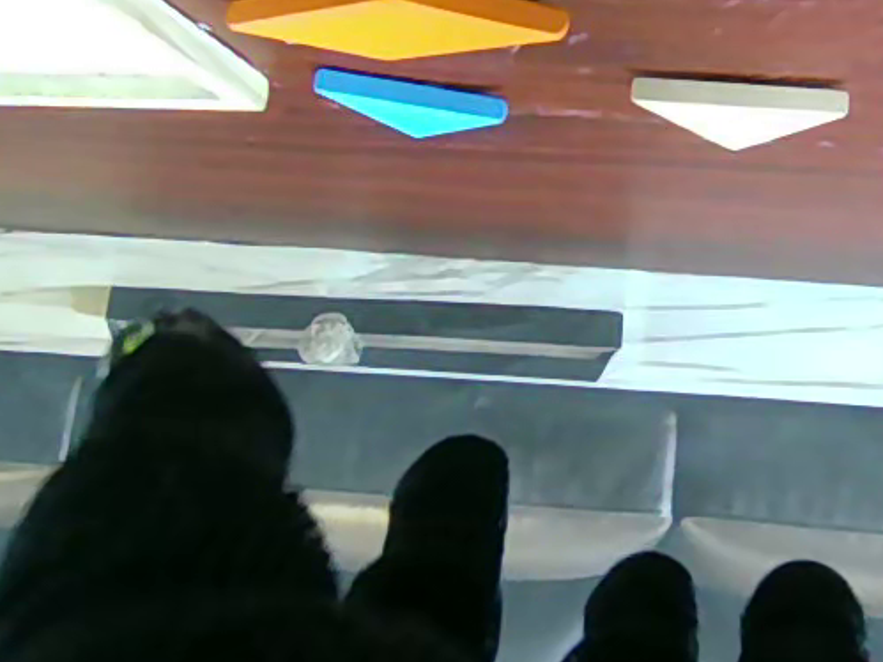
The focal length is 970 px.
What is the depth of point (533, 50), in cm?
28.9
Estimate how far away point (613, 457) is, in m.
0.649
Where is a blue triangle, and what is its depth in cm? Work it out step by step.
Location: (423, 110)
Opposite edges: (315, 93), (497, 123)
Apparent size = √((497 - 315)² + (123 - 93)²) = 184 px
Real size ≈ 6.2 cm
Depth = focal length · real size / apparent size = 970 · 6.2 / 184 = 32.7 cm
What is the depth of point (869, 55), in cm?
27.4
